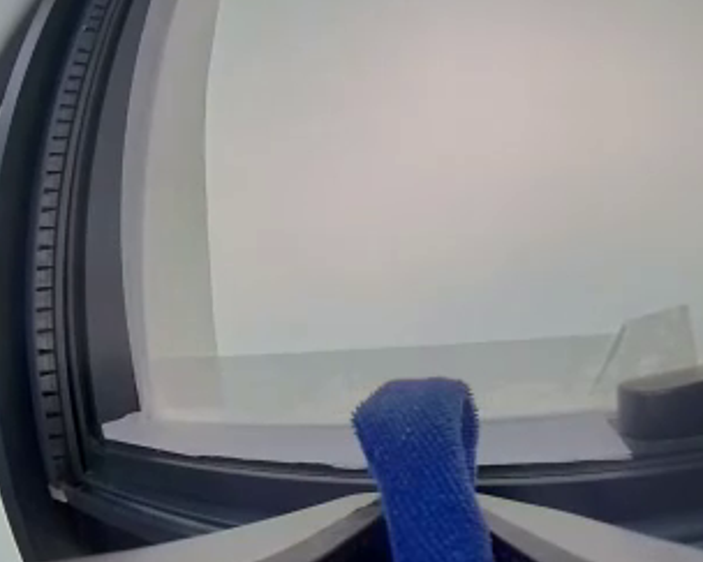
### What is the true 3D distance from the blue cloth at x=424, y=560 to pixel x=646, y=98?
approx 22 centimeters

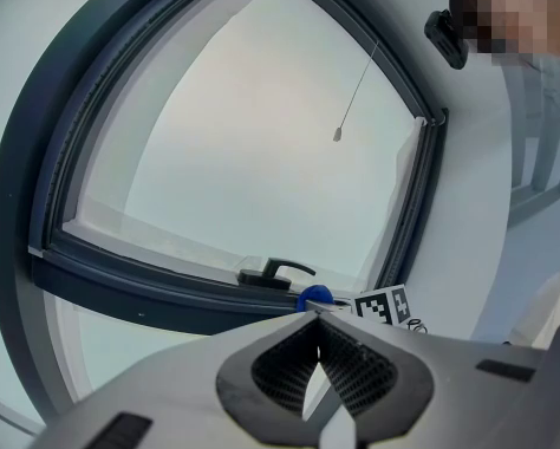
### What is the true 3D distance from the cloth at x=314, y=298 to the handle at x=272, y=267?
approx 11 centimeters

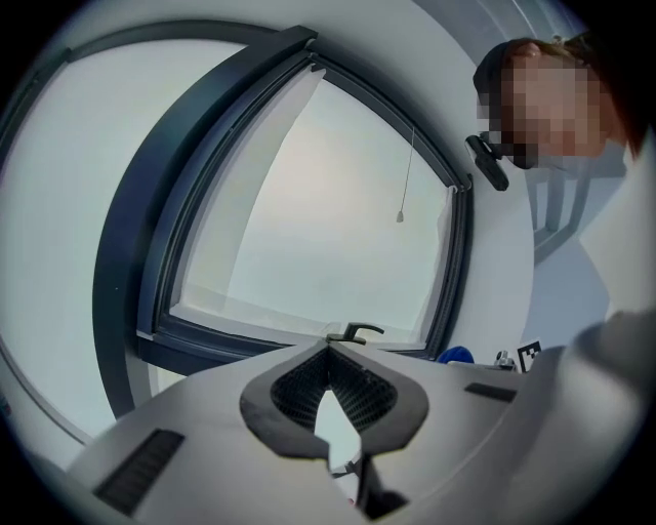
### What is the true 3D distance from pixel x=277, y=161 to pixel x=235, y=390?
approx 37 centimeters

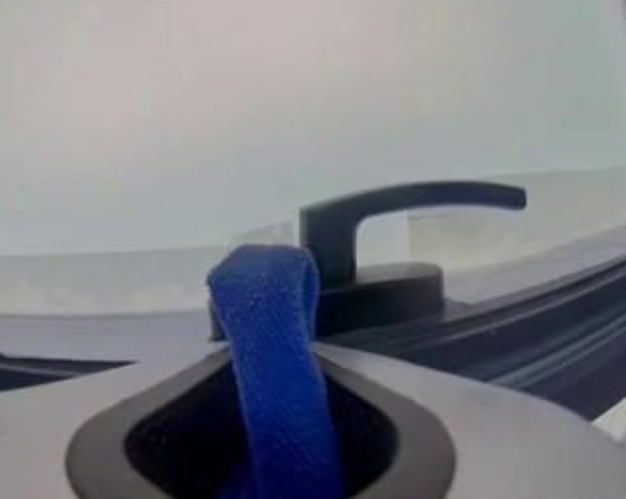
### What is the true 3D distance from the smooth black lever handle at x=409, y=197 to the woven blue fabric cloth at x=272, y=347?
approx 10 centimeters

